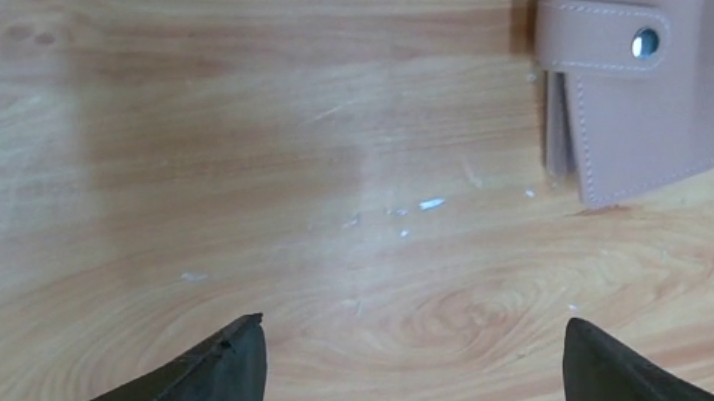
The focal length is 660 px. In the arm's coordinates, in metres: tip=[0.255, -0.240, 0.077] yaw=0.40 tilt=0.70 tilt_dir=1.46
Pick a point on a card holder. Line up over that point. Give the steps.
Card holder: at (640, 15)
Going straight down, the gripper lands at: (330, 247)
Gap right in the picture ≈ 0.093 m
Gap up in the picture ≈ 0.073 m
Picture right, in the arm's axes = (cos(yaw), sin(yaw)) = (cos(0.40), sin(0.40)) = (0.921, 0.389)
Picture up, in the arm's axes = (-sin(yaw), cos(yaw)) = (-0.389, 0.921)
Move = gap right * picture right + gap up * picture up = 0.093 * (0.921, 0.389) + 0.073 * (-0.389, 0.921) = (0.057, 0.103) m
Target = tip + move = (0.255, -0.240) + (0.057, 0.103) = (0.312, -0.137) m
Distance to move = sqrt(0.057^2 + 0.103^2) = 0.118 m
Lined up before the move (within 0.02 m)? 0.118 >= 0.02, so no
